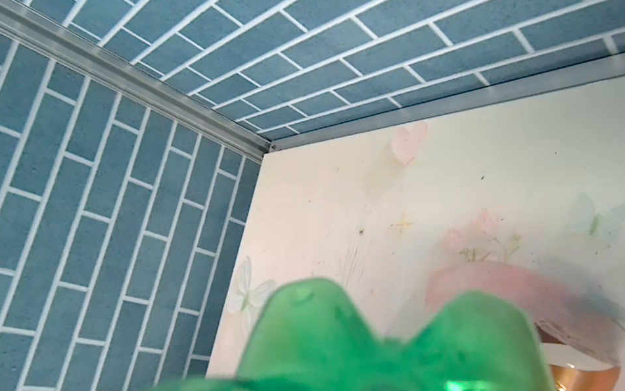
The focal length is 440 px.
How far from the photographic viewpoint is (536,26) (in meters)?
0.371

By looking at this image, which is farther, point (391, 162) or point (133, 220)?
point (133, 220)

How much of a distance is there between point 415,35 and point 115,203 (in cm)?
46.7

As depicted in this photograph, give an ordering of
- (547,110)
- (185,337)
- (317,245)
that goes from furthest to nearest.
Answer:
(185,337) > (317,245) > (547,110)

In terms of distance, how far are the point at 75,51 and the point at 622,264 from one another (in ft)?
2.173

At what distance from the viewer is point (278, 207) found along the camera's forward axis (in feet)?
2.194

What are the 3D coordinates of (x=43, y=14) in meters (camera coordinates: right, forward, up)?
(-0.317, 0.606, 0.200)

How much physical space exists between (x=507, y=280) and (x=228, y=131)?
527 mm

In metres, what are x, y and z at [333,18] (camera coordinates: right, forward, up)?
(0.025, 0.445, 0.157)

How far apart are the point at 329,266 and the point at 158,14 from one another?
324 millimetres

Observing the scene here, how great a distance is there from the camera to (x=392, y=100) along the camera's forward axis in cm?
55.6

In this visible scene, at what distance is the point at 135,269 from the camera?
0.675 metres

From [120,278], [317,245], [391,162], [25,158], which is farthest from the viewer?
[120,278]

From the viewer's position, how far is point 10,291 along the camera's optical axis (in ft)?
1.924

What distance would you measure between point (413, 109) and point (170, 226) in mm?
405

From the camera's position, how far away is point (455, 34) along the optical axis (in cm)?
41.2

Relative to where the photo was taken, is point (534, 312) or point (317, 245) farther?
point (317, 245)

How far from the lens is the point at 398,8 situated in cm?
40.4

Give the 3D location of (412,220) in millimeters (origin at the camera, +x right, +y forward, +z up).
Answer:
(109, 459, -27)

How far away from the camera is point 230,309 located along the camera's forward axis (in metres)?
0.675

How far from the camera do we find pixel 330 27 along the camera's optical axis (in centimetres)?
46.1

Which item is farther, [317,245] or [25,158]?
[25,158]

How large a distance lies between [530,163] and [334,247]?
249 mm
